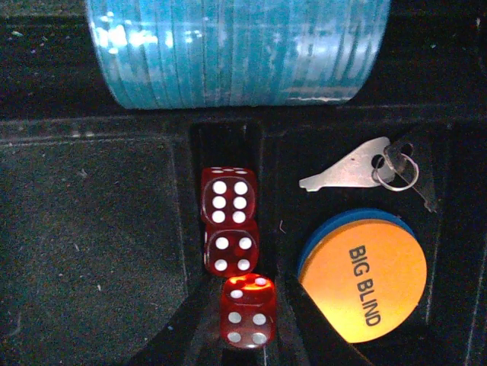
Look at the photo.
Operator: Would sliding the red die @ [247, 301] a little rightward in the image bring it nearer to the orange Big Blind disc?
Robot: Yes.
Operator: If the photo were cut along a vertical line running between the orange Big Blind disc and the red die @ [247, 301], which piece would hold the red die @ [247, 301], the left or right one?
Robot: Left.
